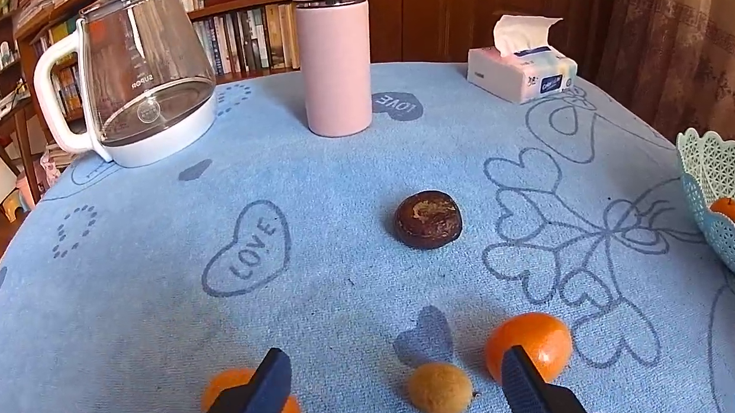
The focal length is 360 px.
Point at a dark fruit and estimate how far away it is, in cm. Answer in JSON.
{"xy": [429, 220], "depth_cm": 21.4}
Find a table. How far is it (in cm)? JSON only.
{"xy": [122, 281], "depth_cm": 19.5}
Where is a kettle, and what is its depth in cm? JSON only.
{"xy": [139, 74], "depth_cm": 25.4}
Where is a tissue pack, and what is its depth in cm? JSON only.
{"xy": [521, 74], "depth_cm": 35.4}
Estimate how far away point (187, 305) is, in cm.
18.9
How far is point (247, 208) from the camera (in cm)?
24.6
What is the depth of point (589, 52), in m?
0.953
